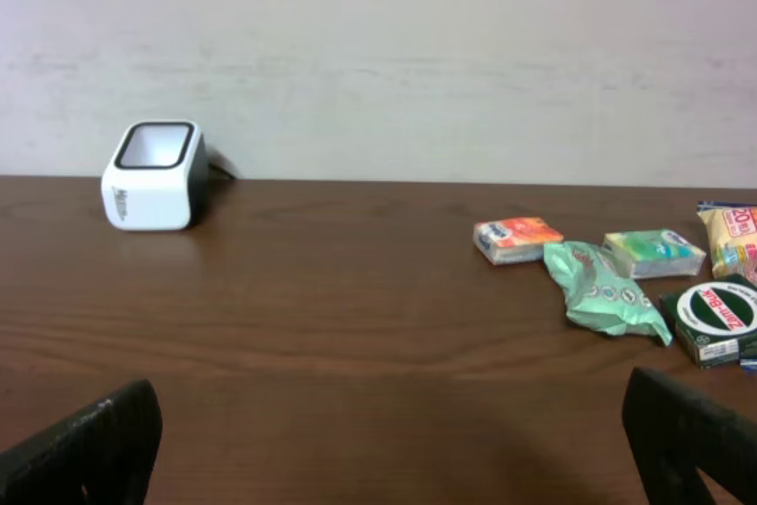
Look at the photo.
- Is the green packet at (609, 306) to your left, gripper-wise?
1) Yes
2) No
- 2
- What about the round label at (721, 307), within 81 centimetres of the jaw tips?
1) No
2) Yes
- 2
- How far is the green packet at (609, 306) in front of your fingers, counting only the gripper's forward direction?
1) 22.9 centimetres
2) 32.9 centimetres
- 1
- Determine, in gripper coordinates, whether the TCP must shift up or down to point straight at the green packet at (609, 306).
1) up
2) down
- 2
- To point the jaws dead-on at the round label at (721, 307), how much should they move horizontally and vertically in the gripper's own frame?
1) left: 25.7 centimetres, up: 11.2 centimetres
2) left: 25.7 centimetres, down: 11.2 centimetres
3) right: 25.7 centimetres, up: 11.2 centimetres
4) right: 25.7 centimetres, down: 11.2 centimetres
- 4
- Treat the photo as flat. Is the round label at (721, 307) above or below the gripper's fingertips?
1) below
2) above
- 2
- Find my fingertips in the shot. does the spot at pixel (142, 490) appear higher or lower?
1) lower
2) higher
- 1
